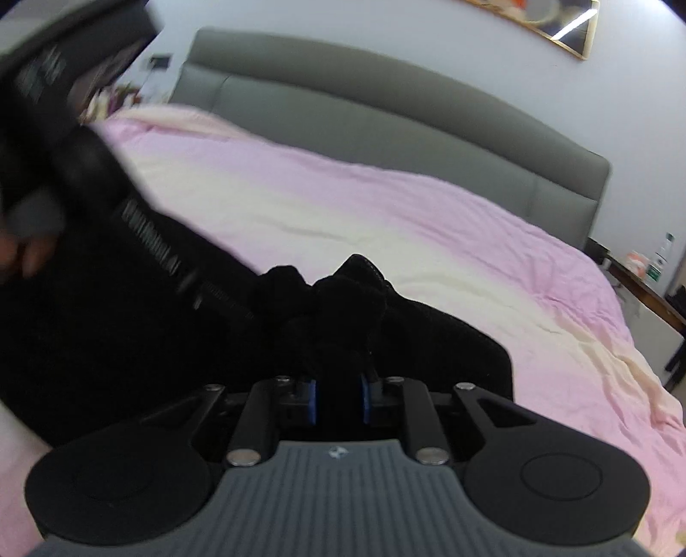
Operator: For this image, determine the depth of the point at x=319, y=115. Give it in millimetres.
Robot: ~1030 mm
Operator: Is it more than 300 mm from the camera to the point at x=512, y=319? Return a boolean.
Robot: true
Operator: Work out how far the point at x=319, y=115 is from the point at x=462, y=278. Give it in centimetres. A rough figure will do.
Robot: ~85 cm
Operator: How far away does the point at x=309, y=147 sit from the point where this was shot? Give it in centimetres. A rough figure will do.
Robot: ~104 cm
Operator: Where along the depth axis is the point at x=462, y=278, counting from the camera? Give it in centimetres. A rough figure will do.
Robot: ~50 cm
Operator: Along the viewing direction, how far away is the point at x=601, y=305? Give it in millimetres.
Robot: ~578 mm
